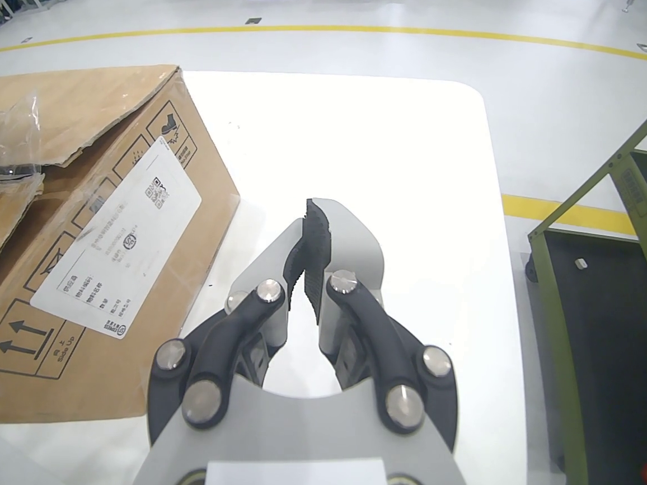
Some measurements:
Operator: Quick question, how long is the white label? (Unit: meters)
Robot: Approximately 0.130 m.
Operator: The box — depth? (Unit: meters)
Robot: Approximately 0.153 m.
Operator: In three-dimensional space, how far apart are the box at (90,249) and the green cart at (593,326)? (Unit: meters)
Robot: Approximately 1.032 m.
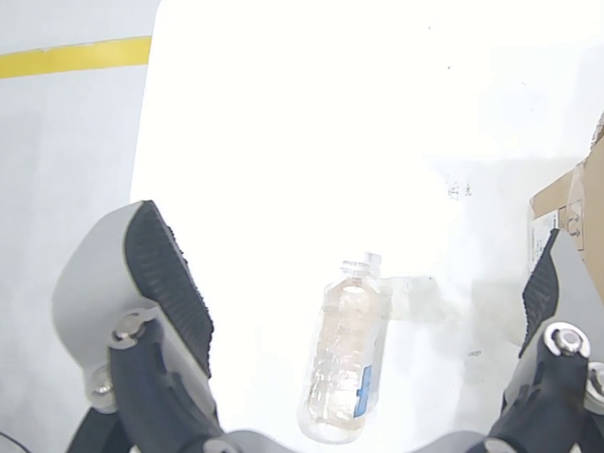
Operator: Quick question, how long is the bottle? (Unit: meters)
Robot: Approximately 0.207 m.
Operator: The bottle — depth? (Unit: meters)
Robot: Approximately 0.407 m.
